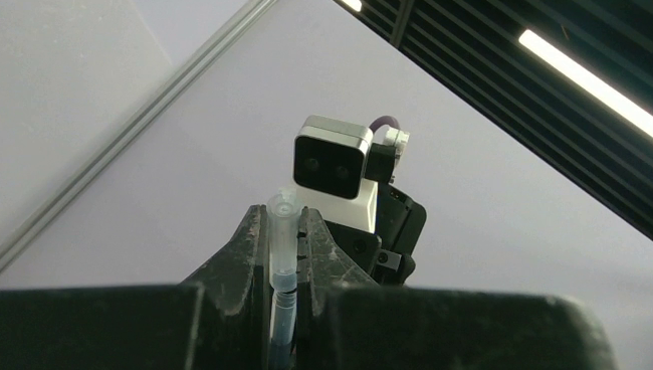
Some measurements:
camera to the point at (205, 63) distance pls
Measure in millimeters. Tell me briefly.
Relative to the camera, the point at (205, 63) sits at a depth of 872 millimeters.
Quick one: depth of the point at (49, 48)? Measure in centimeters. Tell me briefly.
The depth of the point at (49, 48) is 56.2 centimeters.
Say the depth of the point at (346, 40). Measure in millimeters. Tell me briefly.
Along the camera's viewing axis, the point at (346, 40) is 909 millimeters out.
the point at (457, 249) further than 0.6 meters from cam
Yes.
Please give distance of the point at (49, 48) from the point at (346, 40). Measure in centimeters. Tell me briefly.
The distance separating the point at (49, 48) and the point at (346, 40) is roughly 56.1 centimeters.
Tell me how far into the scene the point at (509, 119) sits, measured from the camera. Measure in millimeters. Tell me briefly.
The depth of the point at (509, 119) is 2815 millimeters.
